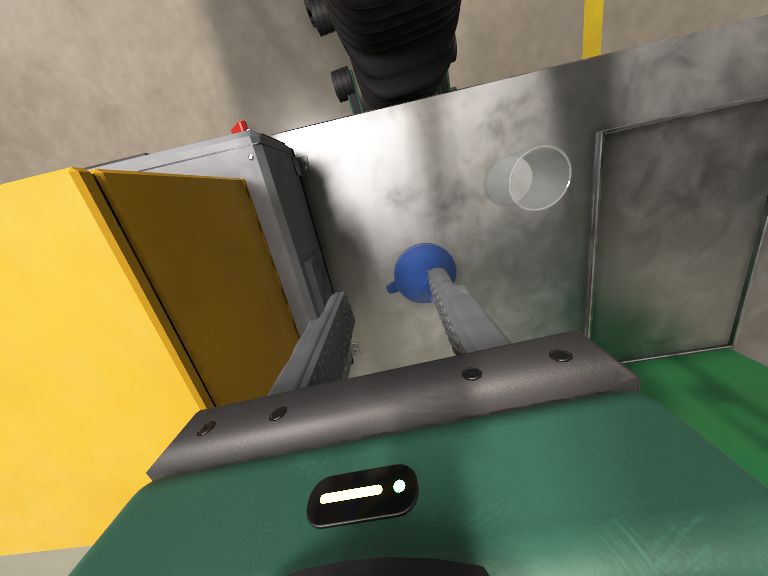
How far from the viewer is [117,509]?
25.1 centimetres

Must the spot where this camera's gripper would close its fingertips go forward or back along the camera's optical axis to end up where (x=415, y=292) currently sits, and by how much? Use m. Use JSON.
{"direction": "forward", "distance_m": 0.286}

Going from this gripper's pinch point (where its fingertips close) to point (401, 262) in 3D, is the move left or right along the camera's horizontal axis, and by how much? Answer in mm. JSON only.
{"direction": "right", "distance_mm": 27}

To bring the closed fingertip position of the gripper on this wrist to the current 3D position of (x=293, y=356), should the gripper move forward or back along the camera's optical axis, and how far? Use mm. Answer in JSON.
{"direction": "back", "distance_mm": 67}

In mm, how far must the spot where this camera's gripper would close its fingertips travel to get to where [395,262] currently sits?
318

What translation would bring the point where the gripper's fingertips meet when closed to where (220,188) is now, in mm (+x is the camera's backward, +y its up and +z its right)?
(-93, 108, -173)

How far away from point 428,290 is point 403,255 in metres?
0.101

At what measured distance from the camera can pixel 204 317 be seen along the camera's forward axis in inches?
8.89

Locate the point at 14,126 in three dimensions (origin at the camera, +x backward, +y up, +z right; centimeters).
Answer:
(-120.0, 71.6, -163.7)

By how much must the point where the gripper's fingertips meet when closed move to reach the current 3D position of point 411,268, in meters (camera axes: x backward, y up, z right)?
(-0.279, 0.039, 0.043)

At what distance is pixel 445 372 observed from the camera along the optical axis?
0.068m

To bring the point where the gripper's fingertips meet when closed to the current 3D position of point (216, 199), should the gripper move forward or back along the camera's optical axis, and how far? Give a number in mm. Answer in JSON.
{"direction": "forward", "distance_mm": 84}

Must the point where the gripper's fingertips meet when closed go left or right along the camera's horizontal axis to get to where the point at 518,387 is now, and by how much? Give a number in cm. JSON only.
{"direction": "right", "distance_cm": 2.5}

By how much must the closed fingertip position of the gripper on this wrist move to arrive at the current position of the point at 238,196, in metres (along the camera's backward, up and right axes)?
(-0.124, 0.110, -0.170)

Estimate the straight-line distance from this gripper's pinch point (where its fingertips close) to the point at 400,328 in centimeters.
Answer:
36.9

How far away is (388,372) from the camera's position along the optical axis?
7.4 centimetres

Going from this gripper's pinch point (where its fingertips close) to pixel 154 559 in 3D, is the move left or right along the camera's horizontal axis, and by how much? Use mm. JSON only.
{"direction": "left", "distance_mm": 42}

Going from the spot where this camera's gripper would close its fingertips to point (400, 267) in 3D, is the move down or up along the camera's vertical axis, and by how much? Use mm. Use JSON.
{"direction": "up", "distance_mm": 43}

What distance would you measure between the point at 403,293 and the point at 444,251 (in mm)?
107
